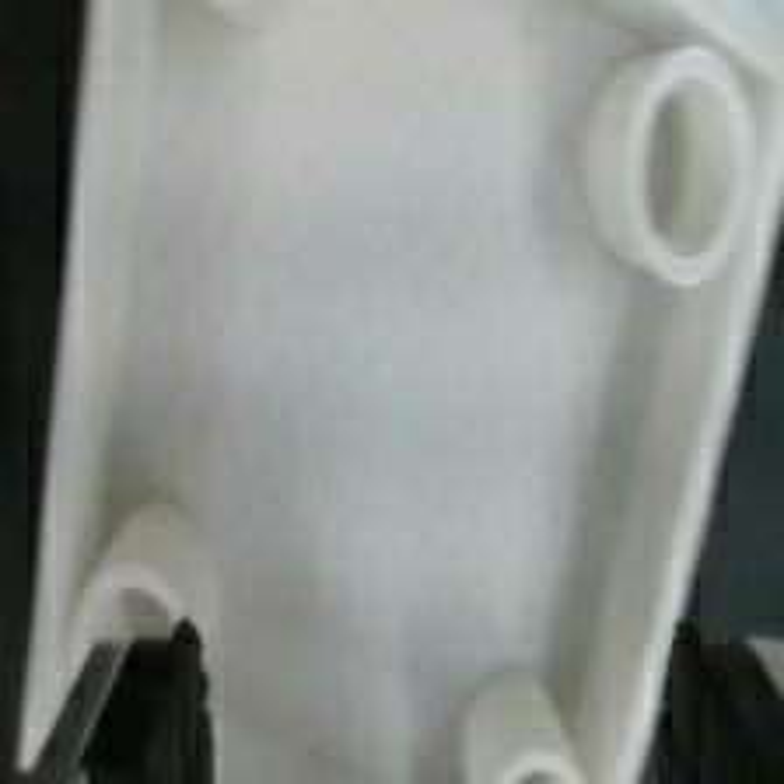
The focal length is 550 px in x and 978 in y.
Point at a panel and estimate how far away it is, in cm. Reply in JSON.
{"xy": [386, 351], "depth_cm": 17.2}
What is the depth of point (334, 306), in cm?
16.9
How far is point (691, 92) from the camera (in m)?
0.161
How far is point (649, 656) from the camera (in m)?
0.169
